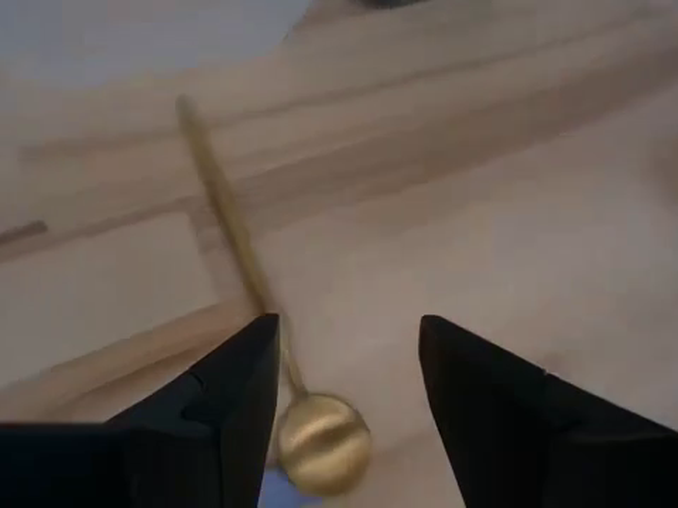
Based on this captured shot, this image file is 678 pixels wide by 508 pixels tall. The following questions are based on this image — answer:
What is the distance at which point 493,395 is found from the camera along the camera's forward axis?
0.072 m

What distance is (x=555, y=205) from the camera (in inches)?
10.34

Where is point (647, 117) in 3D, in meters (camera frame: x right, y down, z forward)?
(0.191, -0.085, 0.293)

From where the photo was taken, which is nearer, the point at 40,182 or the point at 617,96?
the point at 40,182

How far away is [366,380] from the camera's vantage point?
0.216 meters

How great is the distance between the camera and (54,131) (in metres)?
0.167

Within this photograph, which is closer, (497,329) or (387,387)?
(387,387)

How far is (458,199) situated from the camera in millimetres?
238

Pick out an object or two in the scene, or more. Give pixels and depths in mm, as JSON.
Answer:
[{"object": "gold spoon", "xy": [325, 443], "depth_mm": 191}]

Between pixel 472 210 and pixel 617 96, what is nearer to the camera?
pixel 472 210

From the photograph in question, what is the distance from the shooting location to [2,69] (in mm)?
161

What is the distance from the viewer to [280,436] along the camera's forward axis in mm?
194

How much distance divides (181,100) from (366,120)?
0.085 meters

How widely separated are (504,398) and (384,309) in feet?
0.495

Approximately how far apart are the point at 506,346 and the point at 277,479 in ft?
0.445

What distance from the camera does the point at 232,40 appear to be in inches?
7.67

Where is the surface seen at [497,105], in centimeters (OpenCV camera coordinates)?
(8.4, -7.9, 24.9)

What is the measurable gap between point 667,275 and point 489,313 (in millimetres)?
139
